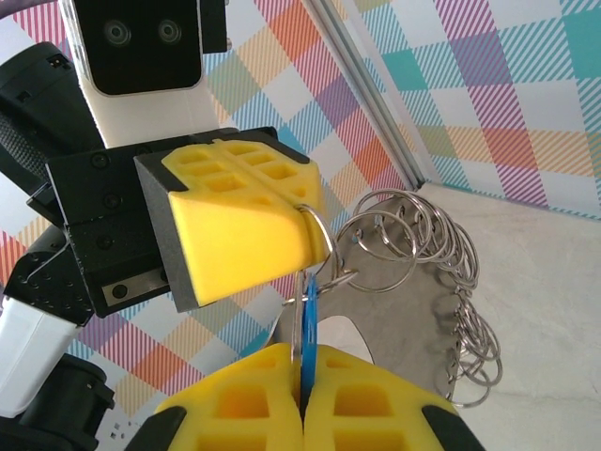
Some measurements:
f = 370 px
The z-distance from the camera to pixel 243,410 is 7 cm.
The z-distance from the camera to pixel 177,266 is 12 cm.
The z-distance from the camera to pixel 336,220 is 92 cm.
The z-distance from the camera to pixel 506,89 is 58 cm.
